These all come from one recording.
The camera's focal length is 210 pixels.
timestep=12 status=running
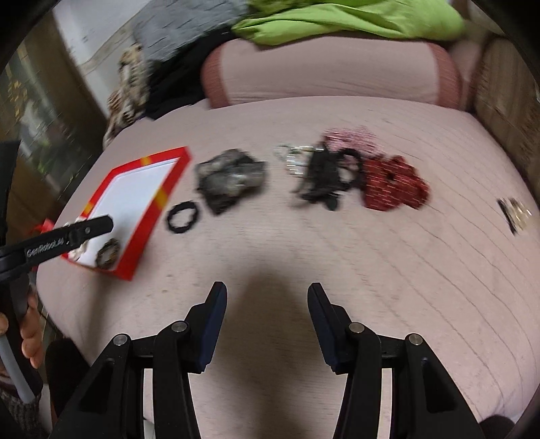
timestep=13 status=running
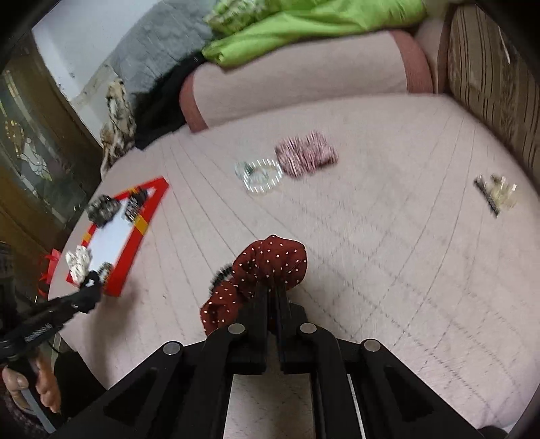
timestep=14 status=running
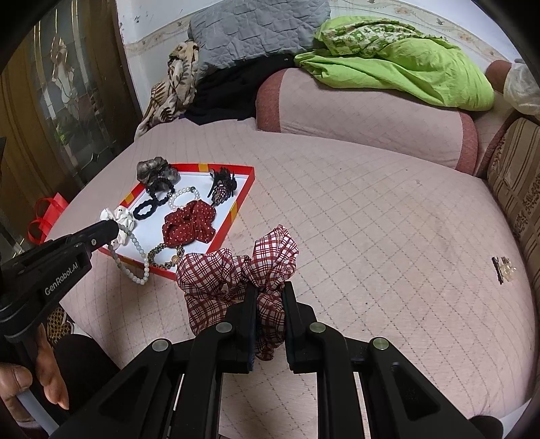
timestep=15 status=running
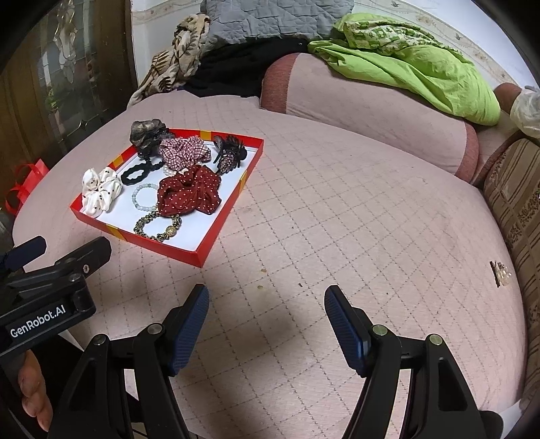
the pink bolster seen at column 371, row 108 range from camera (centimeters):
47.4
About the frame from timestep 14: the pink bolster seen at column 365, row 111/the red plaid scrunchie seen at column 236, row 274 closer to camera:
red plaid scrunchie
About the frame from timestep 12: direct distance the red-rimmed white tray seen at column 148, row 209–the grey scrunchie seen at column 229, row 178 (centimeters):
14.0
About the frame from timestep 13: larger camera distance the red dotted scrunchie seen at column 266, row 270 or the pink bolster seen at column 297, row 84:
pink bolster
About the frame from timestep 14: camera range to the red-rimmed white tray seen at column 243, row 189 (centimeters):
37.3
